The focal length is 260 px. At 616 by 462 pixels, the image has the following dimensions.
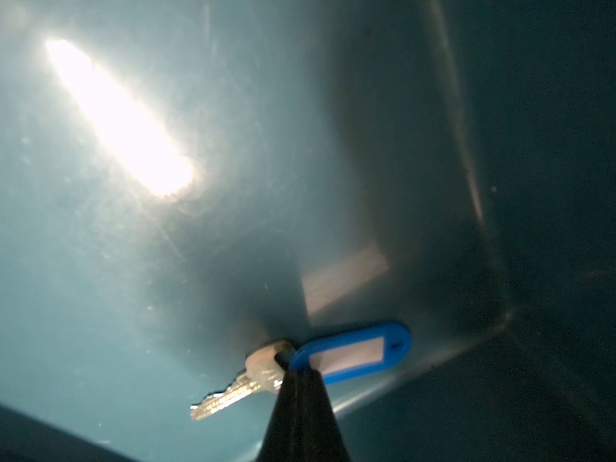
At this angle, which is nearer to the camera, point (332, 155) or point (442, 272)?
point (332, 155)

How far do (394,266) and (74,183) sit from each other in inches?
3.68

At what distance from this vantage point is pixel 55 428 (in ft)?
0.305

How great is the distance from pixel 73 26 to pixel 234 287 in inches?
2.65

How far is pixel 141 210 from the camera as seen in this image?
0.068m

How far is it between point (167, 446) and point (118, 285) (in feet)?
0.256

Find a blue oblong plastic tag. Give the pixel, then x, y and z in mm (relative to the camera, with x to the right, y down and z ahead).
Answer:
(353, 355), at (17, 43, 97)

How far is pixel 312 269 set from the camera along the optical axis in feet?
0.275

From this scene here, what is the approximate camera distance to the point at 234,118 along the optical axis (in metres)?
0.062

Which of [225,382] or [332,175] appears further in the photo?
[225,382]

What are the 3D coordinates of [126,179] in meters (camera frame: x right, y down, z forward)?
(-0.046, -0.012, 0.064)

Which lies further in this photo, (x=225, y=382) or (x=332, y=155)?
(x=225, y=382)

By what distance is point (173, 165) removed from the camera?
0.211 ft

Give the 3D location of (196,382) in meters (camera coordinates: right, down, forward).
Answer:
(-0.043, 0.053, 0.097)

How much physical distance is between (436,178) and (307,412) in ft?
0.247

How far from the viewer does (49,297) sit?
7.3 centimetres

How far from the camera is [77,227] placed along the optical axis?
6.6 cm

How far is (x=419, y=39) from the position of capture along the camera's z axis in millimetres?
65
